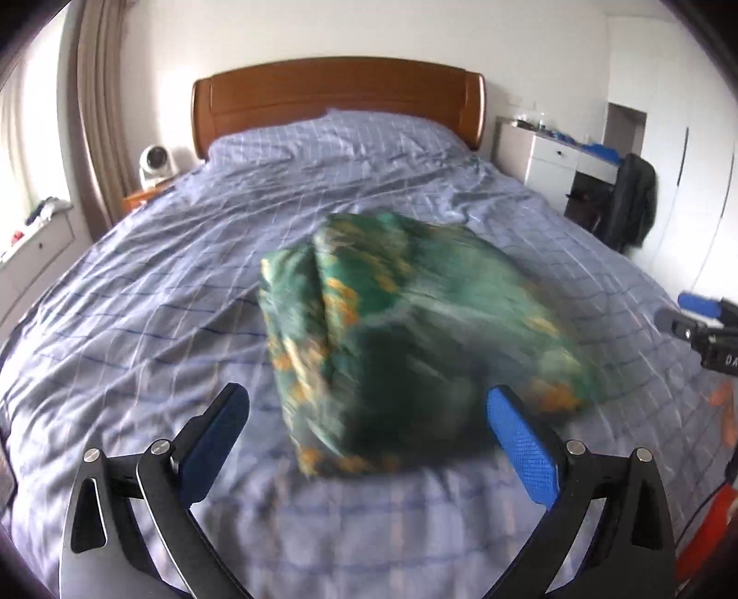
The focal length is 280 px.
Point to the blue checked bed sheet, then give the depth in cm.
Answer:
(138, 300), 34.4 cm

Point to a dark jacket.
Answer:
(634,202)

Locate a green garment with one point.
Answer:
[406, 300]

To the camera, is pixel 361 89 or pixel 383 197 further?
pixel 361 89

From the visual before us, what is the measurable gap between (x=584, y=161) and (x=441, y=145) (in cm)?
106.6

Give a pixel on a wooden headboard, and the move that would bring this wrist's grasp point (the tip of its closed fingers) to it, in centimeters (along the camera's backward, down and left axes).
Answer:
(341,92), offset (-116.5, -125.4, 15.0)

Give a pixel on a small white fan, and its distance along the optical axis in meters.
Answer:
(154,164), 1.304 meters

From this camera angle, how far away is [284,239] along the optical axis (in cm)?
50.0

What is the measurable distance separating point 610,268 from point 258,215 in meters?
0.826

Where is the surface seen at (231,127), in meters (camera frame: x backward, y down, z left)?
(-1.321, -1.069, 0.815)

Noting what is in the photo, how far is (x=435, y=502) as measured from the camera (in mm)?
159

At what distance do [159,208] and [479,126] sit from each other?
1768 mm

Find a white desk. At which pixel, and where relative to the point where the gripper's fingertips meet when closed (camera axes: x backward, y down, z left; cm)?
(558, 161), offset (-116.8, -92.4, -117.8)

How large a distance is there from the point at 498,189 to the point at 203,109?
171.2cm

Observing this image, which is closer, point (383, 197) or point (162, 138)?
point (383, 197)

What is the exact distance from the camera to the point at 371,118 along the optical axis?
1242mm

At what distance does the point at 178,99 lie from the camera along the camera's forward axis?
1.201 m

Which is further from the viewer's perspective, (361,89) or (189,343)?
(361,89)

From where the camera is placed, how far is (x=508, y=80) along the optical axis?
52.07 inches

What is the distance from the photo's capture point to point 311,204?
66.2cm

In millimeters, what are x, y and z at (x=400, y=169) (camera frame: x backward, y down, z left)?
(-992, -516, -123)

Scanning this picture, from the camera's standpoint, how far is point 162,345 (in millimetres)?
282

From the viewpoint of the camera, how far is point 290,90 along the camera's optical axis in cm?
125.3
